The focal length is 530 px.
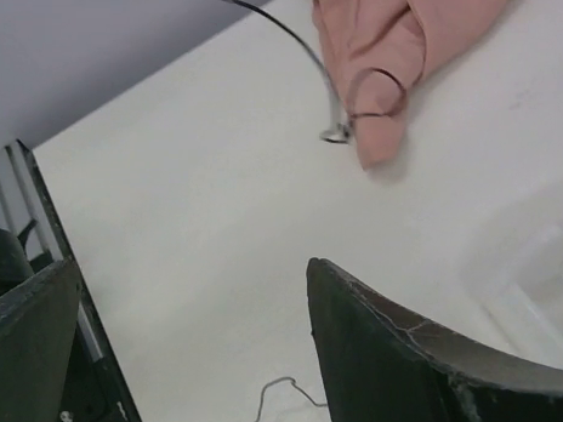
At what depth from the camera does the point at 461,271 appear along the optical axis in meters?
0.455

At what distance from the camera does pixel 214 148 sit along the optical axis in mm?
582

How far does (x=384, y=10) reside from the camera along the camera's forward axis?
590 mm

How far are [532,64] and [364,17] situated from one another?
17.1 centimetres

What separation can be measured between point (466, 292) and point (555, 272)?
0.062m

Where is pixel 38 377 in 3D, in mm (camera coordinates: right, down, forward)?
(-51, 35, 103)

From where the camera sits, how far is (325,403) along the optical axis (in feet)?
1.364

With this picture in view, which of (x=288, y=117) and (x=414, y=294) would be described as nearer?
(x=414, y=294)

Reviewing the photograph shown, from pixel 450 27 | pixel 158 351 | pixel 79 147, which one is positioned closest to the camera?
pixel 158 351

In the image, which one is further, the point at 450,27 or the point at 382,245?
the point at 450,27

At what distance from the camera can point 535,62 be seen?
558 mm

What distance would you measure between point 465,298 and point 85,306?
1.131 ft

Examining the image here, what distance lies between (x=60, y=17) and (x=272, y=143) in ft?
0.998

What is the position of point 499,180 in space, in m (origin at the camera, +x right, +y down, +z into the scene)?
(0.187, -0.027, 0.495)

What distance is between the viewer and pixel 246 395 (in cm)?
42.9

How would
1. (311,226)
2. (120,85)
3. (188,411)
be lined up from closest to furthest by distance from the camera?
(188,411), (311,226), (120,85)

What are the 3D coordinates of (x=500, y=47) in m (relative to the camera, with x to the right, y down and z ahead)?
(0.220, -0.167, 0.578)

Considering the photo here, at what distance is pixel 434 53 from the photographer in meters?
0.551

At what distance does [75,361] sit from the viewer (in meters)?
0.464

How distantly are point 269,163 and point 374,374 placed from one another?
0.465 metres

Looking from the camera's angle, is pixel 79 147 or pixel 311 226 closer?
pixel 311 226

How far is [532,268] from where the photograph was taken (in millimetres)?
408

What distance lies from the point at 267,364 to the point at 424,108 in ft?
0.981
